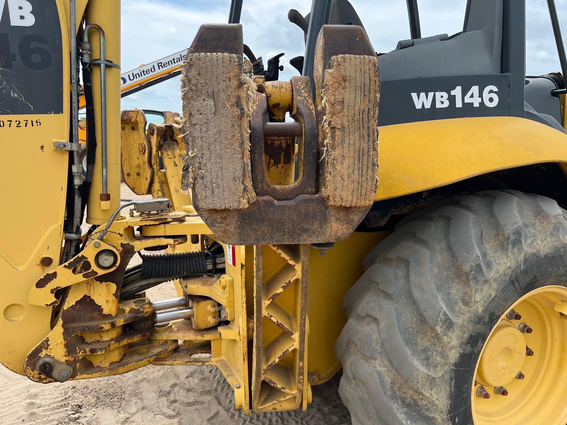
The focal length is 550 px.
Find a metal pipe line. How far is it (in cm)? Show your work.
Position in the image: (103, 98)
Edge pixels: (94, 23), (106, 199)
Apparent size = √((106 - 94)² + (199 - 23)²) = 176 px
Actual size ≈ 62.5 cm
Distance from the camera = focal length · actual size / apparent size = 550 · 62.5 / 176 = 195.3 cm
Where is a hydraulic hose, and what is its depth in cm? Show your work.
Position in the image: (174, 265)
Edge pixels: (141, 267), (211, 259)
Apparent size = √((211 - 141)² + (267 - 259)²) = 70 px
Actual size ≈ 28.6 cm
Distance from the camera = focal length · actual size / apparent size = 550 · 28.6 / 70 = 224.7 cm
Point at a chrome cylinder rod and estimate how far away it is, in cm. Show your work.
Position in the image: (173, 314)
Edge pixels: (155, 318), (192, 311)
Apparent size = √((192 - 155)² + (318 - 311)²) = 38 px
Actual size ≈ 15.2 cm
Distance from the camera = focal length · actual size / apparent size = 550 · 15.2 / 38 = 220.0 cm
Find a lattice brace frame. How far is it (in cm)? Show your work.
Position in the image: (279, 325)
Edge pixels: (276, 409), (282, 245)
Apparent size = √((282 - 276)² + (409 - 245)²) = 164 px
Actual size ≈ 52.6 cm
Distance from the camera = focal length · actual size / apparent size = 550 · 52.6 / 164 = 176.4 cm
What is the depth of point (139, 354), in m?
2.118
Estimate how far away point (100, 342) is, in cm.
198.5
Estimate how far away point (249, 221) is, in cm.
138.7
